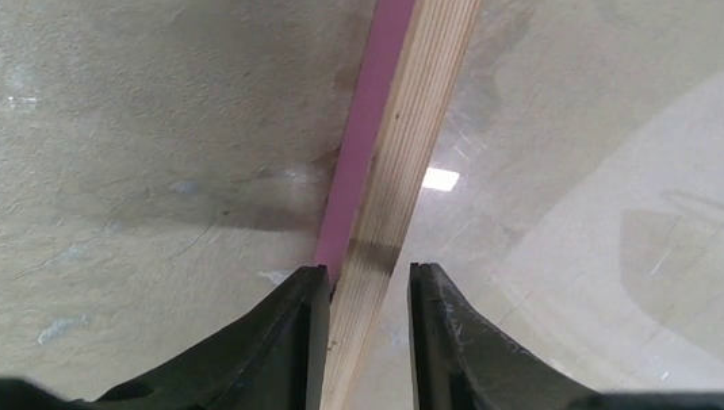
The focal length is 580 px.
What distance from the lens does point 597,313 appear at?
230 mm

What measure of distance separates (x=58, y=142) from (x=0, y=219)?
24mm

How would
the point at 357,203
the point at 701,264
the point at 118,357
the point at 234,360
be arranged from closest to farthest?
1. the point at 234,360
2. the point at 357,203
3. the point at 118,357
4. the point at 701,264

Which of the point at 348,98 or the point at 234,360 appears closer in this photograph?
the point at 234,360

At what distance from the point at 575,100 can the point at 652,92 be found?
2.9cm

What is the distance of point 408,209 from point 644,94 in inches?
3.49

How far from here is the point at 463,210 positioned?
17.7 cm

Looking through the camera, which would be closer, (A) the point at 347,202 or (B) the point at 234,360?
(B) the point at 234,360

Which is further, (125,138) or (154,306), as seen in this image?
(154,306)

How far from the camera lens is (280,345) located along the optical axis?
3.82 inches

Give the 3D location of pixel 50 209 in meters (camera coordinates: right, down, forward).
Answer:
(-0.072, 0.001, 0.139)

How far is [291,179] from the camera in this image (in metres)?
0.153

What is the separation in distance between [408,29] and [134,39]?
0.058 metres

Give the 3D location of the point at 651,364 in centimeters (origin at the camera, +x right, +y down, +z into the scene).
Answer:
(13.7, 7.5, 26.8)

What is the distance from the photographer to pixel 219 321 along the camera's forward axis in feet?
0.567

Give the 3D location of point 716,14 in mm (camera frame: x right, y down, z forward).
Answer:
(107, -57, 164)

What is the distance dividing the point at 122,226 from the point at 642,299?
199 mm

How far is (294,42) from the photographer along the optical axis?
0.133 meters

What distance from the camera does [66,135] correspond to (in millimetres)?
130

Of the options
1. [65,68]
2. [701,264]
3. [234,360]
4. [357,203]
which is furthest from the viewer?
[701,264]

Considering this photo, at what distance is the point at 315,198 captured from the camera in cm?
15.9

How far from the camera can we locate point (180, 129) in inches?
5.38

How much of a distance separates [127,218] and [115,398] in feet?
0.272
